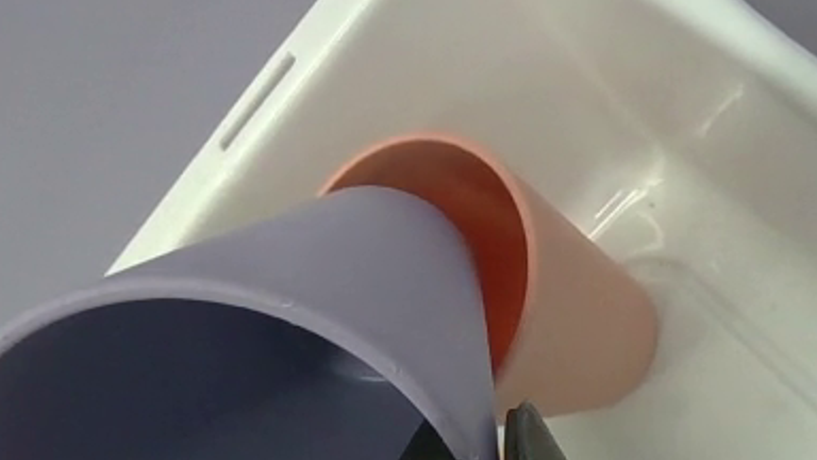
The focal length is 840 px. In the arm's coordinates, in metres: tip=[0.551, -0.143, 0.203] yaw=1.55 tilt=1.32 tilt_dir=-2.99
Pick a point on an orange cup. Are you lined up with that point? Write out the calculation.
Orange cup: at (571, 318)
Going straight down, the gripper lands at: (487, 420)
Offset right in the image ≈ -0.027 m, after correcting for the viewing angle (in raw pixels, the point is right of the landing spot)
Offset up in the image ≈ 0.053 m
Image right, in the arm's axes = (cos(yaw), sin(yaw)) = (cos(1.55), sin(1.55)) = (0.021, 1.000)
Image up, in the arm's axes = (-sin(yaw), cos(yaw)) = (-1.000, 0.021)
Move = offset right · image right + offset up · image up = -0.027 · (0.021, 1.000) + 0.053 · (-1.000, 0.021) = (-0.054, -0.026) m
Goal = tip + move = (0.551, -0.143) + (-0.054, -0.026) = (0.497, -0.169) m
Distance to move = √((-0.054)² + (-0.026)²) = 0.060 m
Lined up (within 0.02 m)? 0.060 ≥ 0.02, so no
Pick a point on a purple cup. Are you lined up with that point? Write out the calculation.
Purple cup: at (203, 403)
Going straight down, the gripper lands at: (487, 420)
Offset right in the image ≈ -0.057 m
Offset up in the image ≈ 0.008 m
Image right, in the arm's axes = (cos(yaw), sin(yaw)) = (cos(1.55), sin(1.55)) = (0.021, 1.000)
Image up, in the arm's axes = (-sin(yaw), cos(yaw)) = (-1.000, 0.021)
Move = offset right · image right + offset up · image up = -0.057 · (0.021, 1.000) + 0.008 · (-1.000, 0.021) = (-0.009, -0.057) m
Goal = tip + move = (0.551, -0.143) + (-0.009, -0.057) = (0.542, -0.200) m
Distance to move = √((-0.009)² + (-0.057)²) = 0.058 m
Lined up (within 0.02 m)? 0.058 ≥ 0.02, so no
